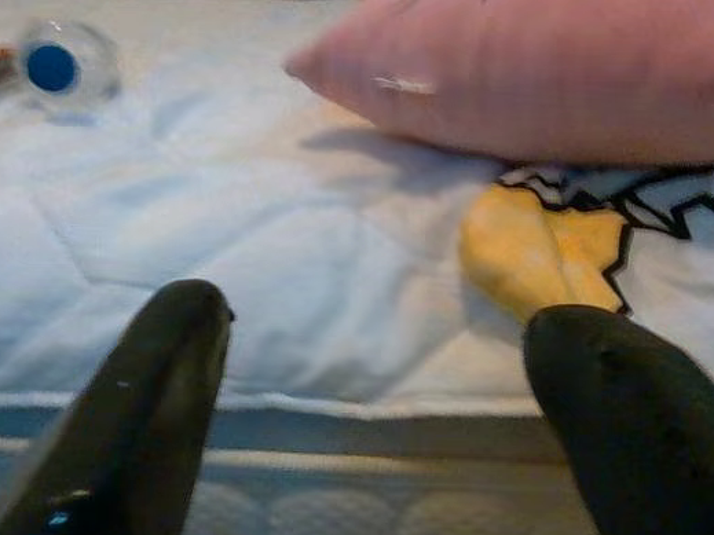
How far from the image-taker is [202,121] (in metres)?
0.39

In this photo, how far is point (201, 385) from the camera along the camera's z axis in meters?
0.08

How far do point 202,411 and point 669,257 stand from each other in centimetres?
23.9

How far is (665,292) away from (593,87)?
9.6 cm

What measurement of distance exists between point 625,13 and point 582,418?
0.742 ft

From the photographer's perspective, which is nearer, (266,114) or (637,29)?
(637,29)

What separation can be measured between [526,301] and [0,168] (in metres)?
0.29

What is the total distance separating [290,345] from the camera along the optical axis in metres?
0.26

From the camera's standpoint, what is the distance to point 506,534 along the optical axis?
0.928 feet

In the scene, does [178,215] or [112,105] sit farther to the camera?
[112,105]

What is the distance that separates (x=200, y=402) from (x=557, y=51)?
242 mm

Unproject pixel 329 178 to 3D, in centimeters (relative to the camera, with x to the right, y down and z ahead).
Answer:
(-1.6, -5.1, 32.3)

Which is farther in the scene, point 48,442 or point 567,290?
point 567,290

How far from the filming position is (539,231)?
265 millimetres

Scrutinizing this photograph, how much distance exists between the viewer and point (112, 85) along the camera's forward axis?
418mm

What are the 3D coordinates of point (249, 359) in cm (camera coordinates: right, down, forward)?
(-5.0, 4.2, 25.6)

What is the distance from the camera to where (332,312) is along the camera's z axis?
265mm

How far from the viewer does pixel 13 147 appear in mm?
333

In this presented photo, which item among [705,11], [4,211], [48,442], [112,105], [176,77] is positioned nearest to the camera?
[48,442]

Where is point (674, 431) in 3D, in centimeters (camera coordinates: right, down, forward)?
(3.7, 1.9, 6.6)

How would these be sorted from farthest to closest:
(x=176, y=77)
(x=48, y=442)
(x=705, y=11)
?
(x=176, y=77), (x=705, y=11), (x=48, y=442)

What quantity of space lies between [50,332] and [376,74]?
211 millimetres

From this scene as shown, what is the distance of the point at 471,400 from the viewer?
0.25 m
